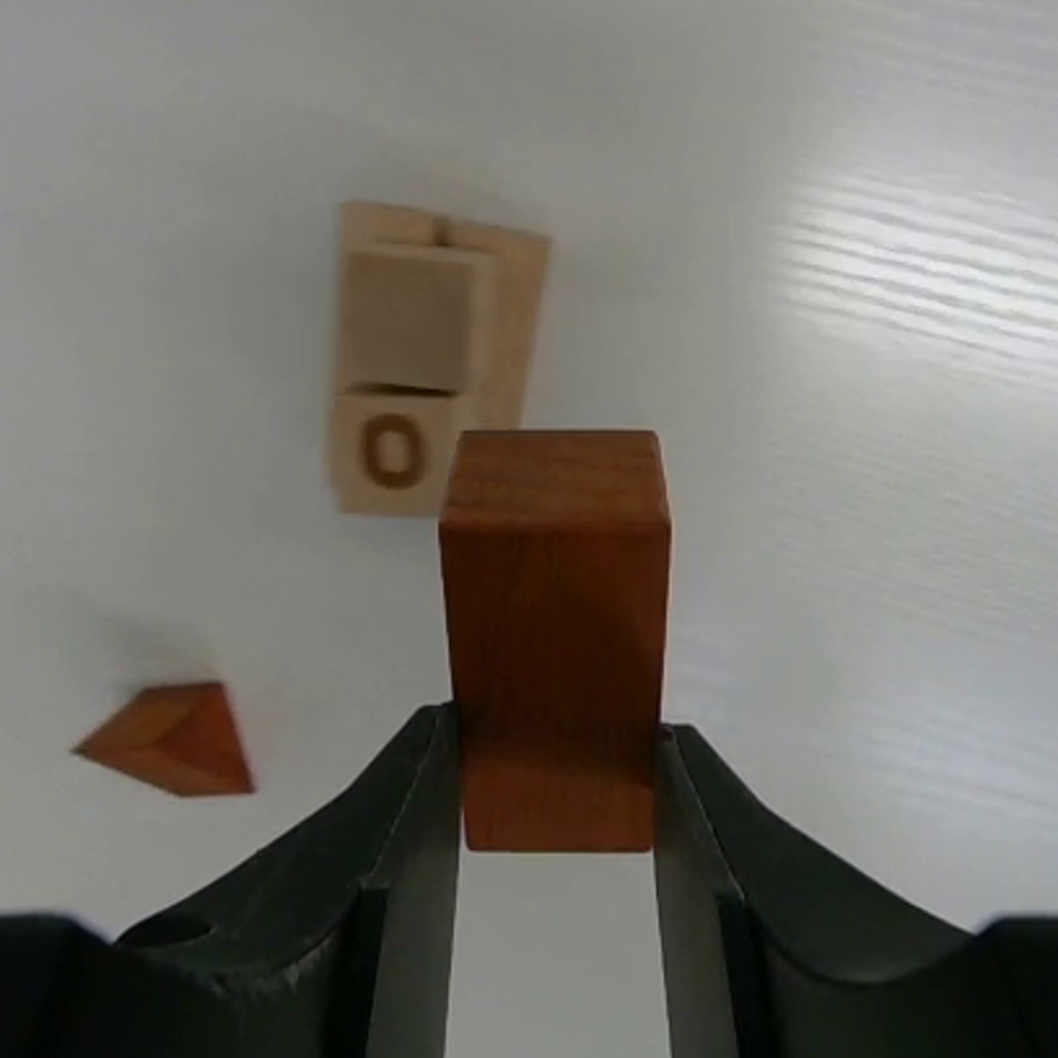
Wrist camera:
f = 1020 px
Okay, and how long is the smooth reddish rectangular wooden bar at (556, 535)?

6.2 cm end to end.

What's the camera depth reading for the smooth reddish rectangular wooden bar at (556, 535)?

Roughly 12.8 cm.

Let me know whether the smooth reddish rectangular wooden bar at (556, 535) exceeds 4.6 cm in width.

nope

